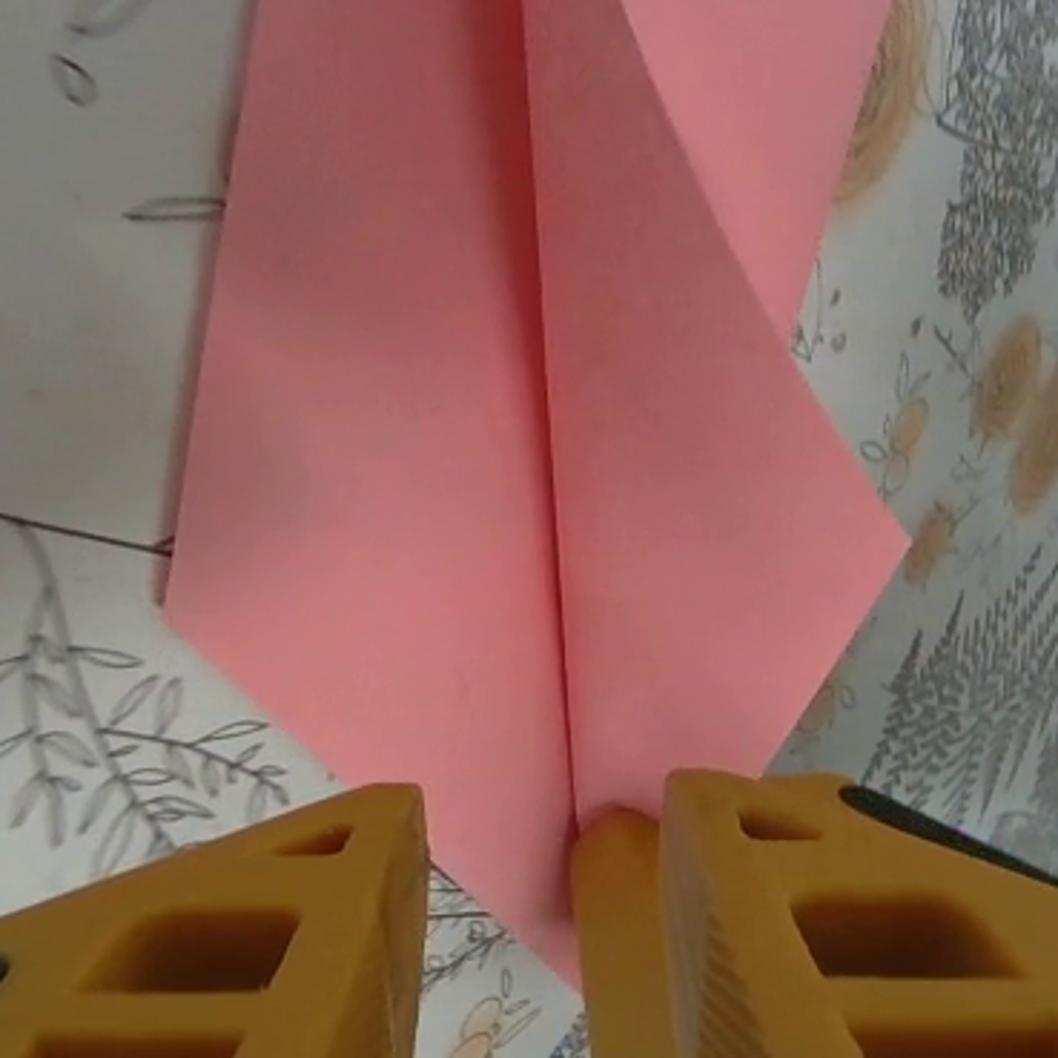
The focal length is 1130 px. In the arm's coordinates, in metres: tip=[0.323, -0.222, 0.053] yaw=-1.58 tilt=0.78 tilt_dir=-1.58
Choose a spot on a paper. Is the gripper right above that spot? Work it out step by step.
Paper: at (529, 508)
Where the gripper would land: (266, 623)
Gap right in the picture ≈ 0.038 m
Gap up in the picture ≈ -0.001 m
Picture right, in the arm's axes = (cos(yaw), sin(yaw)) = (cos(-1.58), sin(-1.58)) = (-0.009, -1.000)
Picture up, in the arm's axes = (-sin(yaw), cos(yaw)) = (1.000, -0.009)
Move = gap right × picture right + gap up × picture up = 0.038 × (-0.009, -1.000) + (-0.001) × (1.000, -0.009) = (-0.001, -0.038) m
Goal = tip + move = (0.323, -0.222) + (-0.001, -0.038) = (0.322, -0.260) m
Length of the move = √((-0.001)² + (-0.038)²) = 0.038 m
Lined up (within 0.02 m)? 0.038 ≥ 0.02, so no
